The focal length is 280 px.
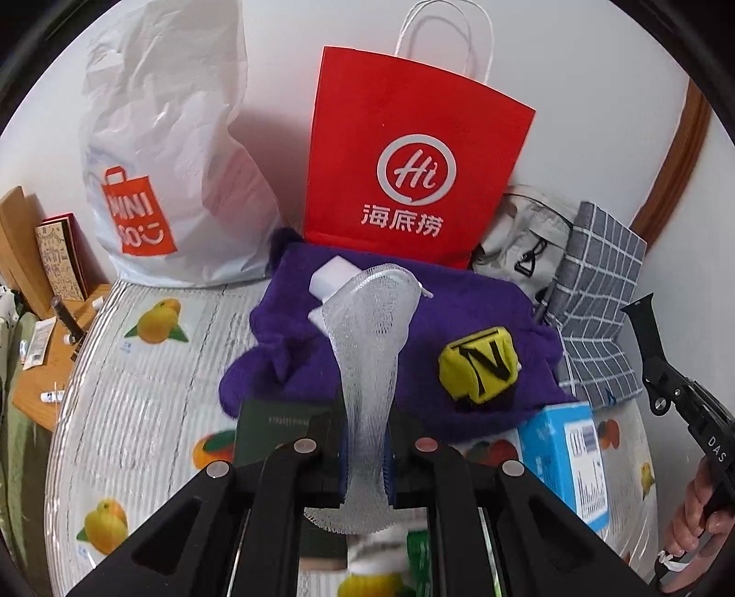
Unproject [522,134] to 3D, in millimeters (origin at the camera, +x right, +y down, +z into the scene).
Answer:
(177, -205, 225)

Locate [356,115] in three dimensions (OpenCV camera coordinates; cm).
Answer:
(-0.6, -19.7, 22.0)

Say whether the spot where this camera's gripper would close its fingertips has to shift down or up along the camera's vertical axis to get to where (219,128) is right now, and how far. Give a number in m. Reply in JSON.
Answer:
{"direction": "up", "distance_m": 0.187}

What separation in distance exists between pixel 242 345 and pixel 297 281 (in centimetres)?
9.3

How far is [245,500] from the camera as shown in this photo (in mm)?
61

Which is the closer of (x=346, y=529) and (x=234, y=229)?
(x=346, y=529)

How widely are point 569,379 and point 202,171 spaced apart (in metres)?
0.47

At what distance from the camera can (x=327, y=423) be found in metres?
0.09

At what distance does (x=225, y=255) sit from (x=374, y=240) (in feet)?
0.58

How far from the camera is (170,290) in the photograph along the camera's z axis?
11.60 inches

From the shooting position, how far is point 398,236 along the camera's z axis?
1.100ft

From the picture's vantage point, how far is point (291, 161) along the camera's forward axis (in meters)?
0.36

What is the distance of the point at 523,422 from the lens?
0.26 meters

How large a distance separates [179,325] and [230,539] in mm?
288

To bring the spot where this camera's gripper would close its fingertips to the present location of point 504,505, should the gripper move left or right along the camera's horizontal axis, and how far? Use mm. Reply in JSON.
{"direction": "right", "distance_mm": 36}

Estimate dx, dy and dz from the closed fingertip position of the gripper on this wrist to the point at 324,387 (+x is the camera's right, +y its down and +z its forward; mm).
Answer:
(-36, 30, 132)

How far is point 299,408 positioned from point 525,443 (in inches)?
9.71

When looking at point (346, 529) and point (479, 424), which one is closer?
point (346, 529)

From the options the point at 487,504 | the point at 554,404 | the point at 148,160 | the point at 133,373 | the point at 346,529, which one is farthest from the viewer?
the point at 554,404

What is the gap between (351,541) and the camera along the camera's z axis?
18.4 centimetres

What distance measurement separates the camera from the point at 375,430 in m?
0.09

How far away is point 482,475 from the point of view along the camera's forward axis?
0.07 metres

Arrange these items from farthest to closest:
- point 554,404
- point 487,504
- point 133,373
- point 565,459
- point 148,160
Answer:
point 554,404 > point 133,373 > point 565,459 > point 148,160 > point 487,504

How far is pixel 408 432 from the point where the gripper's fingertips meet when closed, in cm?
4.8

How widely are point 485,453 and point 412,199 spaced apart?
0.29 meters

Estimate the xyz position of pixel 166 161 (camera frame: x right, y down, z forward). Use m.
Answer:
(-0.156, -0.125, 0.158)

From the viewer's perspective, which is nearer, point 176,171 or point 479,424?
point 176,171
